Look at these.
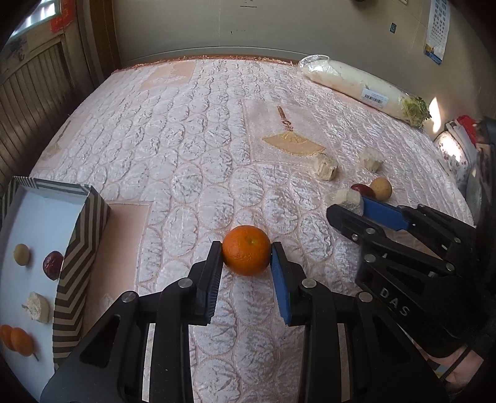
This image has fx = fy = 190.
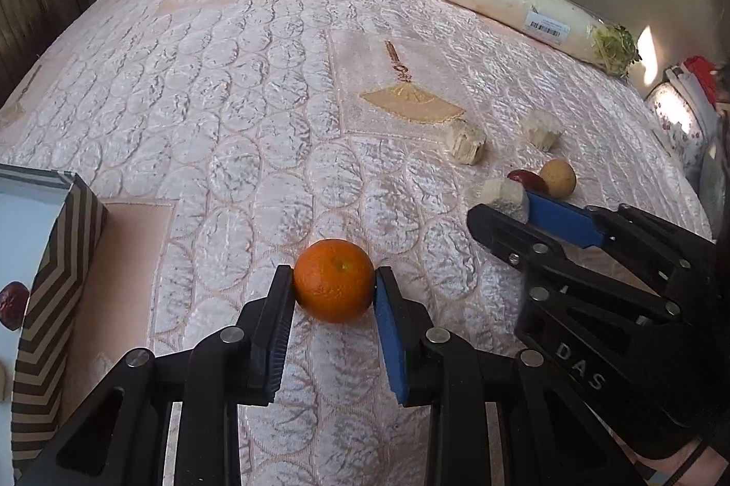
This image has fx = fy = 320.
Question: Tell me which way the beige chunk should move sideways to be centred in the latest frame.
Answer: Left

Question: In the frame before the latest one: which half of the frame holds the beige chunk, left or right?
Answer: Right

